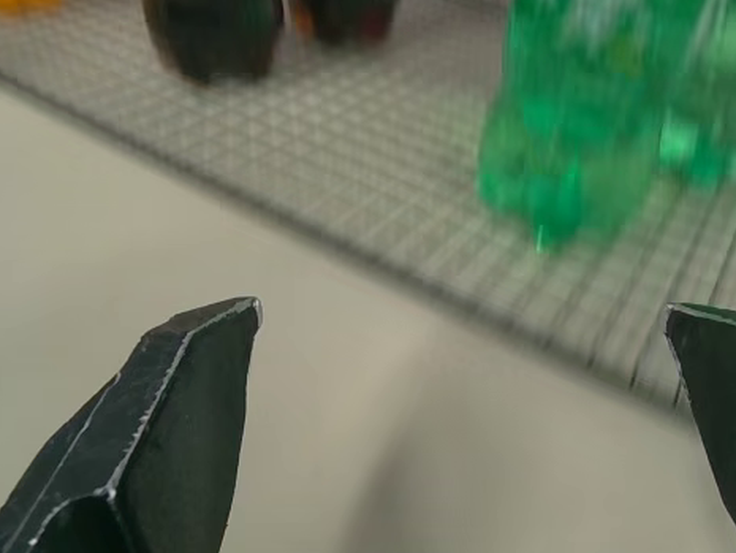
**what depth is the surface at (143, 476) at
Answer in a sentence.**
It's roughly 6.4 centimetres from the lens.

**How much distance lies between the surface at (35, 29) and the surface at (418, 68), point to point? Answer in a sentence.**
They're about 18.7 centimetres apart.

**How far into the scene is the surface at (364, 292), counting from the camera? Tell me briefly.**
Estimated at 19.0 centimetres.

**Estimate depth: the surface at (418, 68). Tell me briefly.**
31.1 centimetres, roughly.

**What is the depth value of the surface at (35, 29)? Tell me briefly.**
Estimated at 31.0 centimetres.

**What's the distance to the surface at (103, 149) from the camera position? Answer in a sentence.**
The camera is 23.9 centimetres from the surface at (103, 149).

**Tell me how far into the scene the surface at (266, 198) sits, measured from the camera. Answer in a sentence.**
The camera is 21.9 centimetres from the surface at (266, 198).

